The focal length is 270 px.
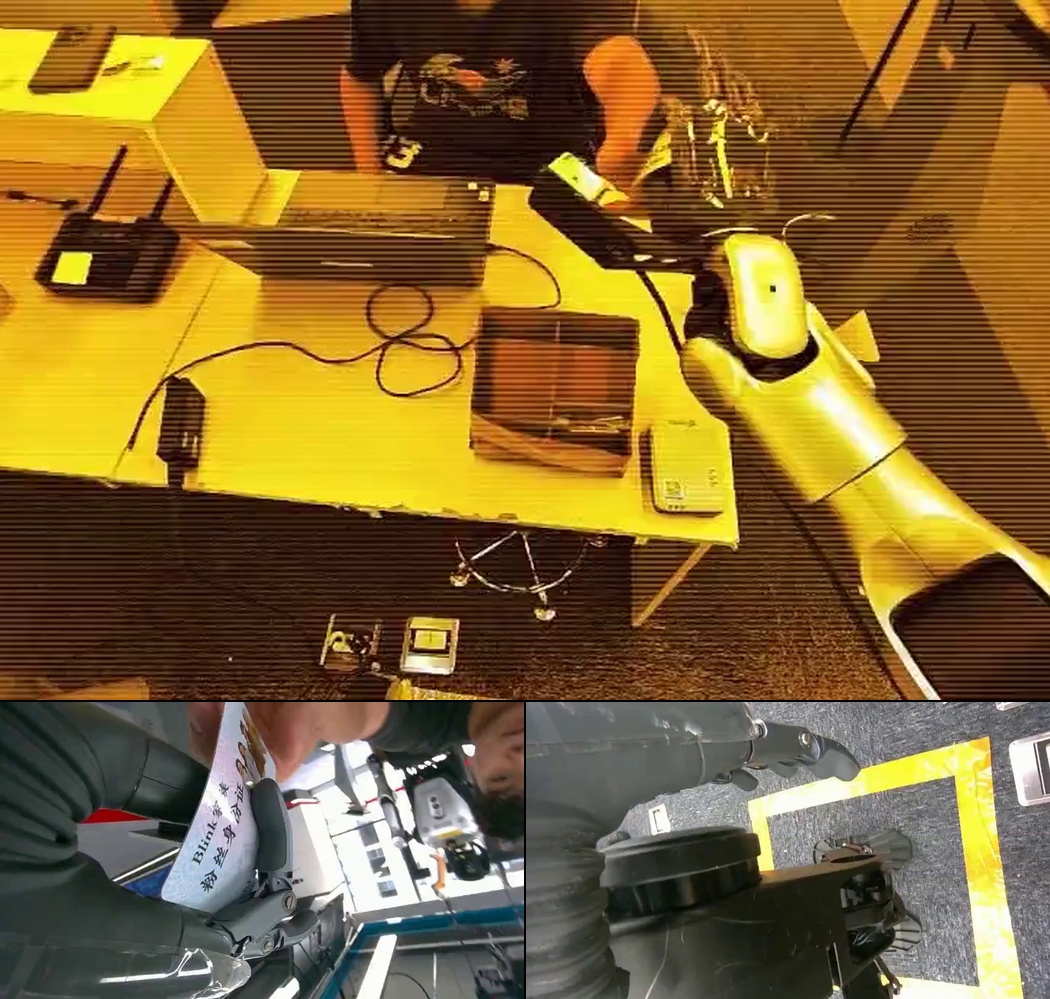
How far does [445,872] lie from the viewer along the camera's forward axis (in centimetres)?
158.0

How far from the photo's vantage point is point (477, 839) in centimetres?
155.2
